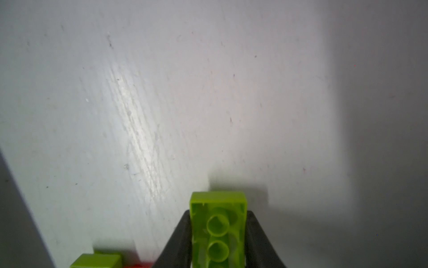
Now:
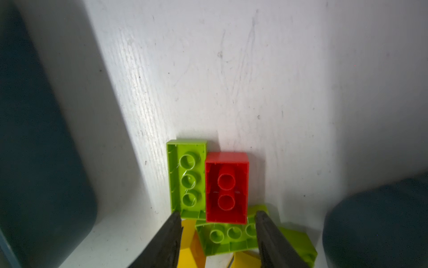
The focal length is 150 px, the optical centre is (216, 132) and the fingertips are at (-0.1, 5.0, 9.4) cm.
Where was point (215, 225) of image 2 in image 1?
out of view
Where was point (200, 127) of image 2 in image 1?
[116, 237]
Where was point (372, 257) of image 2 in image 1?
out of view
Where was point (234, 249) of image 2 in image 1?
out of view
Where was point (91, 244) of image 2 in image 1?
out of view
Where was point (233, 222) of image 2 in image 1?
out of view
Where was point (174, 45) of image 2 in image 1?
[79, 157]
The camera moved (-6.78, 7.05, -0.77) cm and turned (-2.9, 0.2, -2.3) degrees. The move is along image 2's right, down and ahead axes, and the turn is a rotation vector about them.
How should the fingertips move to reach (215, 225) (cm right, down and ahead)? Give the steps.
Match in image 1: out of view, so can't triangulate
Depth ≈ 13.3 cm
Right of the camera ≈ -0.1 cm
Down from the camera ≈ 7.7 cm
From the fingertips = (right, down, depth) - fingertips = (-0.1, 7.7, 13.3) - (-0.1, 5.0, 9.4) = (0.0, 2.7, 3.9) cm
Between the fingers? no
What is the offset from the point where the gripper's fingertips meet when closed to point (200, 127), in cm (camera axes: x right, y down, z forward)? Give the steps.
Match in image 1: (116, 237)
Lens distortion: small
Without the rotation = (116, 237) rotated by (2.9, -0.2, 2.3) degrees = (115, 222)
Disparity in y = 222 - 127 = 95 px
Pixels from centre = 222 - 132 = 90 px
Depth = (focal length × move down - pixels from centre × move ahead) / disparity = (150 × 7.05 - 90 × (-0.77)) / 95 = (1057.5 - (-69.3)) / 95 = 1126.8 / 95 = 11.9 cm
Right of the camera = (x - centre x) × depth / focal length = (200 - 216) × 11.9 / 150 = -1.3 cm
Down from the camera = (y - centre y) × depth / focal length = (127 - 132) × 11.9 / 150 = -0.4 cm
From the fingertips = (right, down, depth) - fingertips = (-1.3, -0.4, 11.9) - (-0.1, 5.0, 9.4) = (-1.2, -5.4, 2.5) cm
Between the fingers? no
